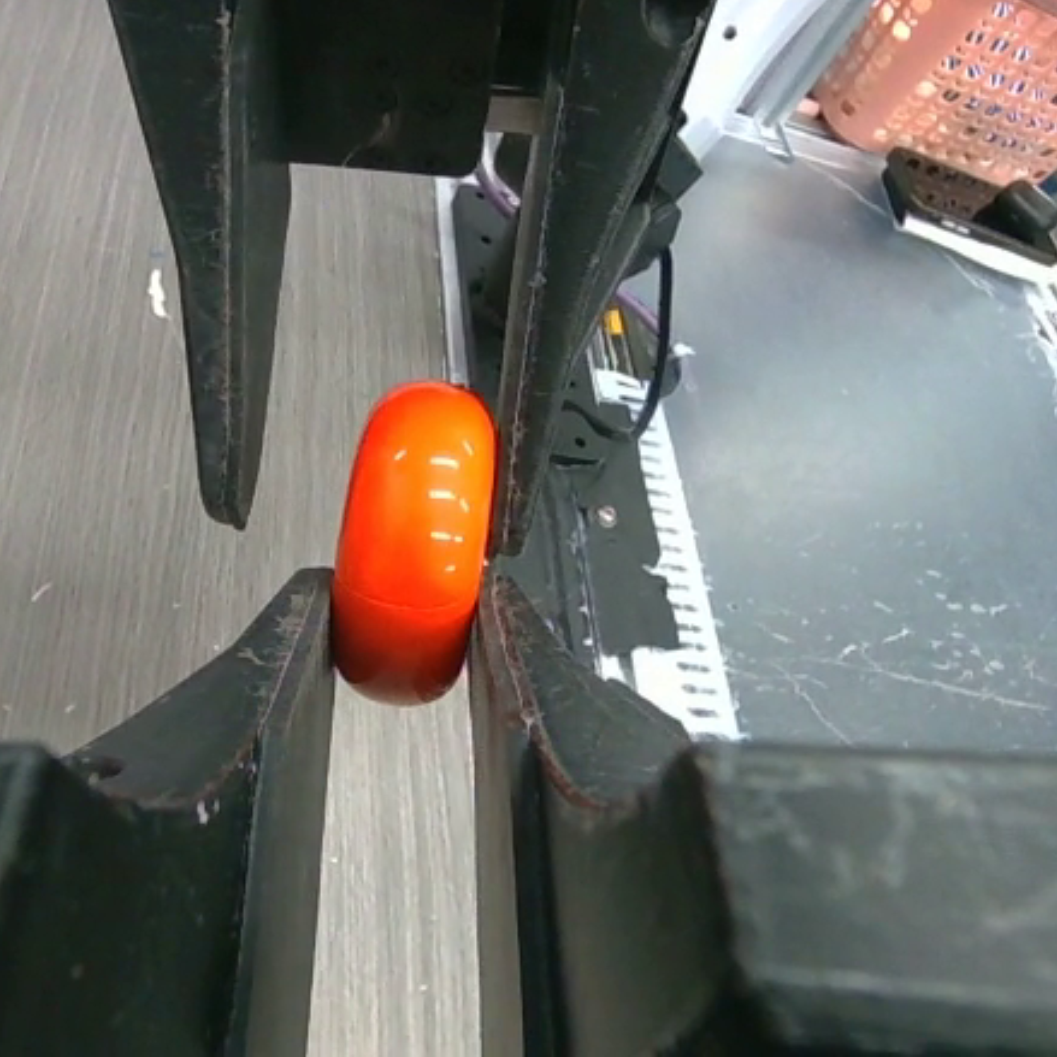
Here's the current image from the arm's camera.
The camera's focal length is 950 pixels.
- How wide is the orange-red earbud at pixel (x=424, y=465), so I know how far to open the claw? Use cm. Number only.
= 2.0
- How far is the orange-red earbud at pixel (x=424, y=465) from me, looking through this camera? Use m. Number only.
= 0.127
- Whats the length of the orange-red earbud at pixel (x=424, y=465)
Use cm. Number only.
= 4.5
